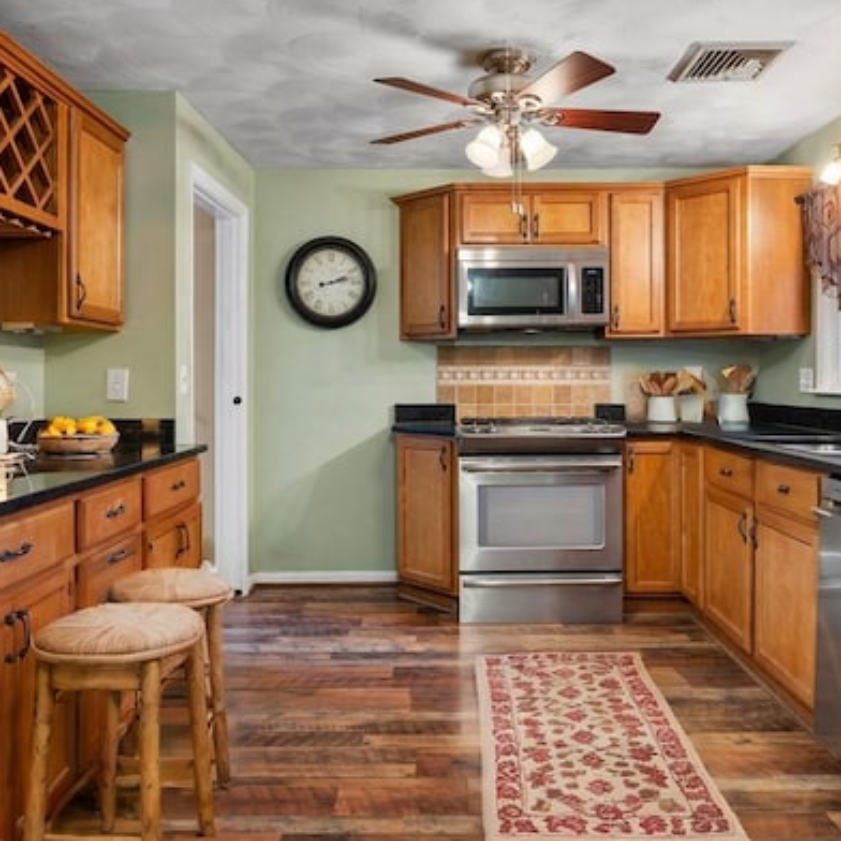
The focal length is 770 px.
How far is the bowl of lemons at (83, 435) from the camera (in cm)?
260.9
